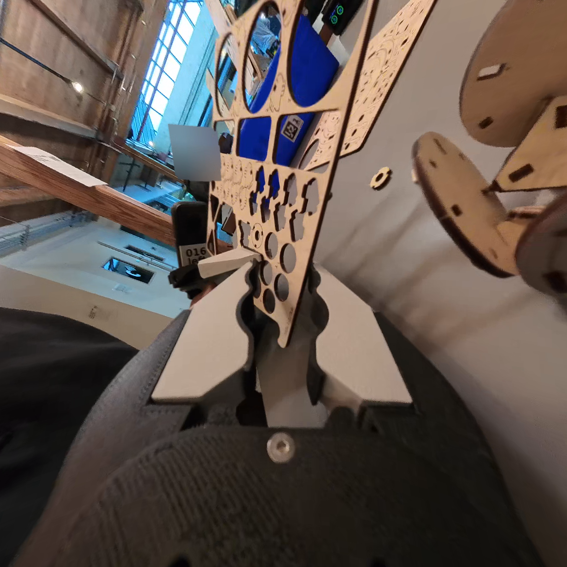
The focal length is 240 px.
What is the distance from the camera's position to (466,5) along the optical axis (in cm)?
17.7

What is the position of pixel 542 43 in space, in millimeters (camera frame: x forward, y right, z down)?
(64, 70, -65)

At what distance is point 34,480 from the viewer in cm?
16.1

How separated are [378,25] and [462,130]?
33.0cm

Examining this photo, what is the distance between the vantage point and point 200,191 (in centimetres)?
184.4

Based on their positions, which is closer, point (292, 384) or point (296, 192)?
point (292, 384)

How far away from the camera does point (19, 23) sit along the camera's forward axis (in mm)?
2793

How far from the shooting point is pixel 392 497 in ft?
0.142

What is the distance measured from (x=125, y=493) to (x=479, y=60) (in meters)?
0.136

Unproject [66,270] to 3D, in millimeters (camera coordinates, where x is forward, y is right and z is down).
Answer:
(3721, -3398, -196)

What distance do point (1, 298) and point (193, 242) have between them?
4807 millimetres

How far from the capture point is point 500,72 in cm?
7.0

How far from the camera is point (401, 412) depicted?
0.060 m

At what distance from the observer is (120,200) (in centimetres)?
164.4

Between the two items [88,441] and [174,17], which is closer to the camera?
[88,441]

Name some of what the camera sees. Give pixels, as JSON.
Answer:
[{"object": "small wooden ring", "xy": [379, 178]}]

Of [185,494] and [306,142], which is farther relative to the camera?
[306,142]

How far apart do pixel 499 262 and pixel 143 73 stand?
7054 millimetres
